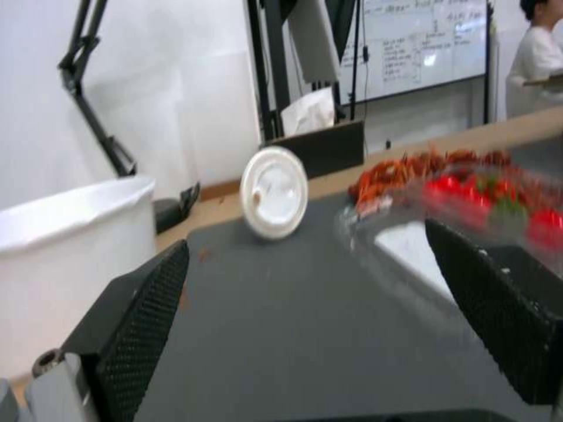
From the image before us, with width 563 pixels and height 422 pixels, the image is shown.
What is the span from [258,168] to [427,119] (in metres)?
3.04

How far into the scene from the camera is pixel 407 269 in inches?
10.16

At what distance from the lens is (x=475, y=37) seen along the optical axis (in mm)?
2596

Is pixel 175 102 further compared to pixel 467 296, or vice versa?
pixel 175 102

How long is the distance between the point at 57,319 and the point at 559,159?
657 mm

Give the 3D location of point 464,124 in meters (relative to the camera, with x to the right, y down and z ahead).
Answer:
(1.949, -0.703, 2.985)

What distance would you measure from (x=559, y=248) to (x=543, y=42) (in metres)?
2.28

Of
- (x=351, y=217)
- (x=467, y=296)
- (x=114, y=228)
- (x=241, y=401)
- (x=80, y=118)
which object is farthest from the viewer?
(x=80, y=118)

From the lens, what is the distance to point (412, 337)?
0.638 feet

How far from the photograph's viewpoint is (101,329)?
73 mm

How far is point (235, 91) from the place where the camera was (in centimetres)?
64.1

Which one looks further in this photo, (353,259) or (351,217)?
(351,217)

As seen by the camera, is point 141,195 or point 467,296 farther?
point 141,195

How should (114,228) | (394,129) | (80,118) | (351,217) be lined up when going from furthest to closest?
(394,129)
(80,118)
(351,217)
(114,228)

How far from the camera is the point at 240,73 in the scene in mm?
635

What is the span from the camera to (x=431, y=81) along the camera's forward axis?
260.9cm

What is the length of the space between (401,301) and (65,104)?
28.80 inches

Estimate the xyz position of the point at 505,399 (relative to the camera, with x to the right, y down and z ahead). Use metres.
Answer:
(0.118, 0.073, 0.147)

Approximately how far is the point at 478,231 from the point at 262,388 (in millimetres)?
231

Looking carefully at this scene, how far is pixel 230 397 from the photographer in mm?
184

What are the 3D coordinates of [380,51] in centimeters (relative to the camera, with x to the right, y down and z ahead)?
(87.0, -104.8, 245.5)

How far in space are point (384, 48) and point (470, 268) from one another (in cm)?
273.2

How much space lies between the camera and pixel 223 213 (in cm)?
55.6
